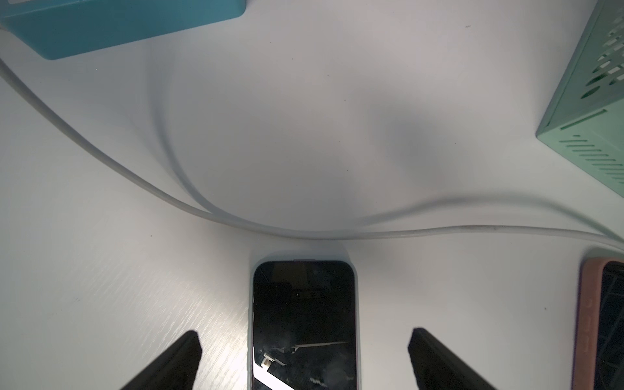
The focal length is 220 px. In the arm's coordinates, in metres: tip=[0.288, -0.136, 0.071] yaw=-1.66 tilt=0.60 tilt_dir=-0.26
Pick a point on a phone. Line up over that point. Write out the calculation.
Phone: at (304, 316)
Spot straight below the gripper: (296, 297)
Offset right in the picture: about 0.006 m
Offset up in the picture: about -0.012 m
Picture right, in the arm's axes = (cos(yaw), sin(yaw)) = (cos(-1.66), sin(-1.66)) = (-0.089, -0.996)
Picture up, in the arm's axes = (-sin(yaw), cos(yaw)) = (0.996, -0.089)
Move = offset right * picture right + offset up * picture up = 0.006 * (-0.089, -0.996) + (-0.012) * (0.996, -0.089) = (-0.012, -0.005) m
New position = tip + move = (0.288, -0.136) + (-0.012, -0.005) = (0.276, -0.141) m
Distance to move = sqrt((-0.012)^2 + (-0.005)^2) = 0.013 m
Lined up before the move (within 0.02 m)? 0.013 < 0.02, so yes
